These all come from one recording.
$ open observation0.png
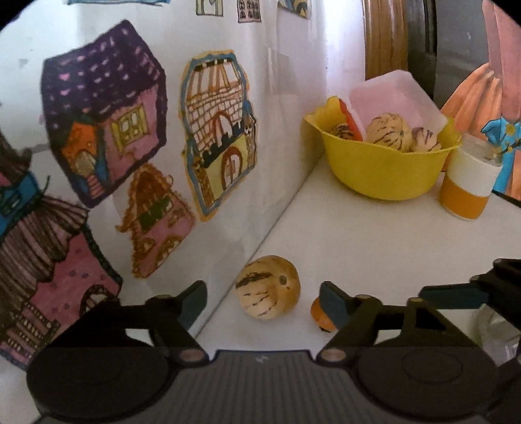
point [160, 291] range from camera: 12.3 centimeters
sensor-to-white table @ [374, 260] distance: 22.2 centimeters
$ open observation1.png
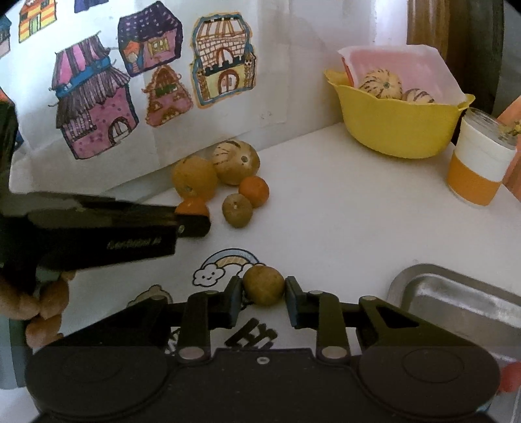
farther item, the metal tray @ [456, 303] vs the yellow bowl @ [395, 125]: the yellow bowl
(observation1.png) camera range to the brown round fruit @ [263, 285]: 13.5 centimeters
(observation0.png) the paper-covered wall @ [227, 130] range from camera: 14.9 centimeters
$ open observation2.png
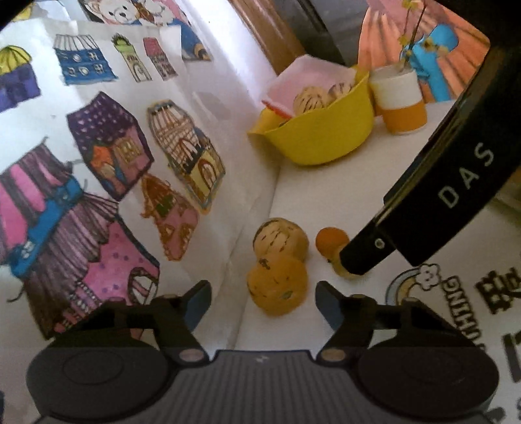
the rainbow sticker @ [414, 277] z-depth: 14.5 centimeters
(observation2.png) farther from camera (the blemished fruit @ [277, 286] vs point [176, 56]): point [176, 56]
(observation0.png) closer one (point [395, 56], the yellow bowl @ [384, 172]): the yellow bowl @ [384, 172]
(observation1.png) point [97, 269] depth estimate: 19.0 centimeters
